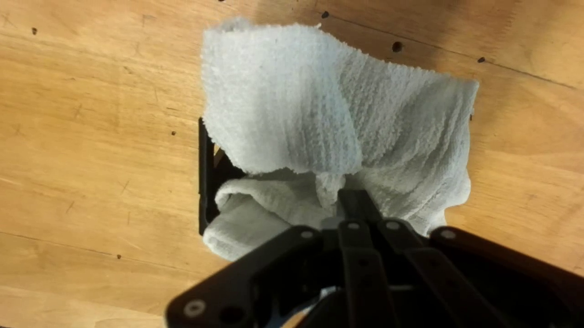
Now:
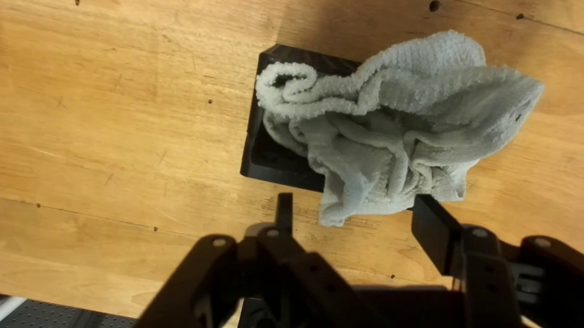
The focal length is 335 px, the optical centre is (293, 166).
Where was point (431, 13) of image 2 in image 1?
[394, 53]
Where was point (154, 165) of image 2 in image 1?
[117, 194]
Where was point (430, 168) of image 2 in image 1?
moved
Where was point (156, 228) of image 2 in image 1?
[119, 256]
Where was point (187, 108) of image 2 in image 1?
[150, 139]
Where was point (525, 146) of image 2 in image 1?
[487, 183]
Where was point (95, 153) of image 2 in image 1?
[55, 181]
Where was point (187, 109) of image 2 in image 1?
[149, 140]
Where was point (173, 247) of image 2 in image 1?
[137, 275]
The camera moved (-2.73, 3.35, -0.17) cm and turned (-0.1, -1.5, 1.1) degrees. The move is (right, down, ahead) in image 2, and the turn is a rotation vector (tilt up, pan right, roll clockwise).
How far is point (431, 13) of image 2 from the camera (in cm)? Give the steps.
Same point in image 1: (394, 53)
Lens distortion: small
Without the rotation = (394, 53) rotated by (0.1, 1.5, -1.1) degrees = (401, 49)
Parallax in y = 49 - 13 = 36 px
Pixels from centre = 49 - 166 = -117 px
Depth = (focal length * move down - pixels from centre * move ahead) / parallax = (335 * 3.35 - (-117) * (-0.17)) / 36 = (1122.25 - 19.89) / 36 = 1102.36 / 36 = 30.6 cm
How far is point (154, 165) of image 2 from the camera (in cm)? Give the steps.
Same point in image 1: (117, 194)
Lens distortion: small
Without the rotation = (117, 194) rotated by (0.1, 1.5, -1.1) degrees = (129, 196)
Parallax in y = 196 - 165 = 31 px
Pixels from centre = 196 - 166 = 30 px
Depth = (focal length * move down - pixels from centre * move ahead) / parallax = (335 * 3.35 - 30 * (-0.17)) / 31 = (1122.25 - (-5.1)) / 31 = 1127.35 / 31 = 36.4 cm
